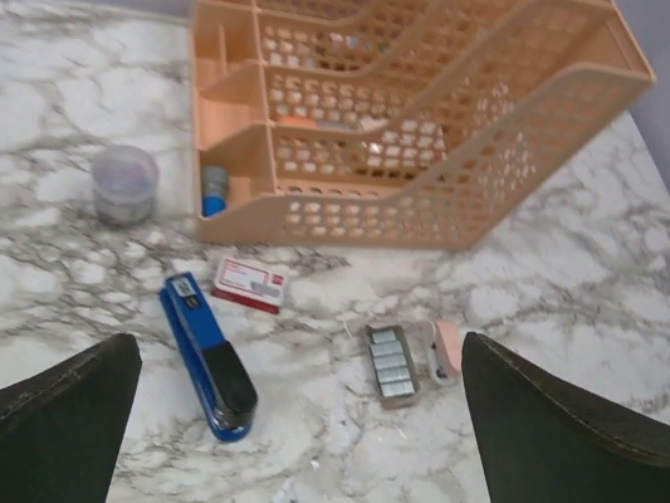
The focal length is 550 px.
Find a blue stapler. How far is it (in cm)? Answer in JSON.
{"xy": [225, 390], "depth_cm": 42.0}
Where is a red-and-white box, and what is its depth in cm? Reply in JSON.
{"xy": [248, 283], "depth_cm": 51.8}
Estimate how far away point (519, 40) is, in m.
0.474
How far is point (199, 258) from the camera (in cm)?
53.1
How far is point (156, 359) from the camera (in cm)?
47.3
